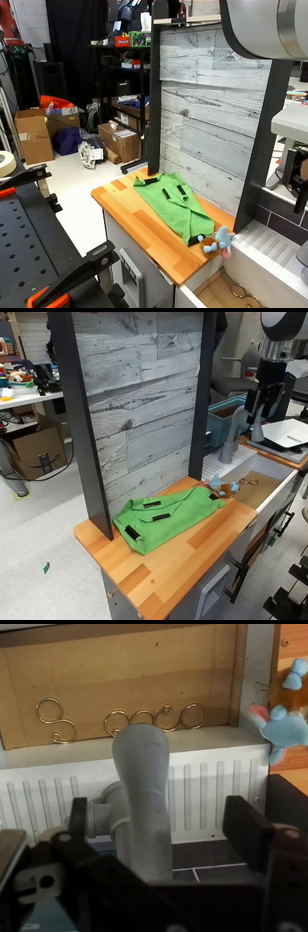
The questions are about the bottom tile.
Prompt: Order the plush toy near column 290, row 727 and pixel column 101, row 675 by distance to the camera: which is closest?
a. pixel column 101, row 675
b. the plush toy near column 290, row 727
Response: b.

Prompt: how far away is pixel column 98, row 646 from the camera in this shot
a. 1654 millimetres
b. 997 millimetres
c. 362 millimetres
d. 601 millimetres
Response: c.

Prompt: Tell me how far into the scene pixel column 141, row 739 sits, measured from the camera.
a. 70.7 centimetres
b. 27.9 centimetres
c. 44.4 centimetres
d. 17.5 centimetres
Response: d.

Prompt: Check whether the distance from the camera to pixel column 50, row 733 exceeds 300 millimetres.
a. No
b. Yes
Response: b.

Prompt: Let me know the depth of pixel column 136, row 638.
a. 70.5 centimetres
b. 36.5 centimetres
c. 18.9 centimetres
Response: b.

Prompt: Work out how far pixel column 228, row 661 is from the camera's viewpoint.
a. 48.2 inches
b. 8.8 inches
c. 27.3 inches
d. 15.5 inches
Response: d.

